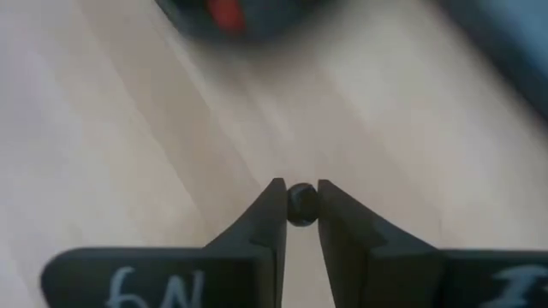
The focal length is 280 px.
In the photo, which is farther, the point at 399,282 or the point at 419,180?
the point at 419,180

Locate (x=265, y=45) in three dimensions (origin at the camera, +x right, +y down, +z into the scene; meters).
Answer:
(-0.008, -0.086, 0.219)

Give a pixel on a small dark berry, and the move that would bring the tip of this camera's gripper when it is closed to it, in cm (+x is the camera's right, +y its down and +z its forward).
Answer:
(301,204), offset (-0.1, -0.1, -1.2)

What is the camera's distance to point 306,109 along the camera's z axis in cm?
21.1

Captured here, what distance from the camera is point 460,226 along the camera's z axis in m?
0.19

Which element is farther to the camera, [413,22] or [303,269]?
[413,22]

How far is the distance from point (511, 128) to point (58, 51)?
1.182 feet

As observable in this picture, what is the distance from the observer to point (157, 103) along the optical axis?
8.63 inches

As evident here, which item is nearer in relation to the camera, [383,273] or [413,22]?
[383,273]

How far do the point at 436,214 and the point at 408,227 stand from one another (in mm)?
22

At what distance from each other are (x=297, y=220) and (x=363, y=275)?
3.9cm

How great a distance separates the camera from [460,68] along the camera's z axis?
209mm

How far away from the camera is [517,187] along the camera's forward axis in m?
0.19

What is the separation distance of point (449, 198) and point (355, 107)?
0.09 metres

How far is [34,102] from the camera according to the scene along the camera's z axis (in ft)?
0.74

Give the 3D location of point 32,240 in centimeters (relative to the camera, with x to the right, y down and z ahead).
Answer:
(-18.2, 6.5, 20.7)

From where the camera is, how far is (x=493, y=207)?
19.0 cm

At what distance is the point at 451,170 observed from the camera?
0.20 m
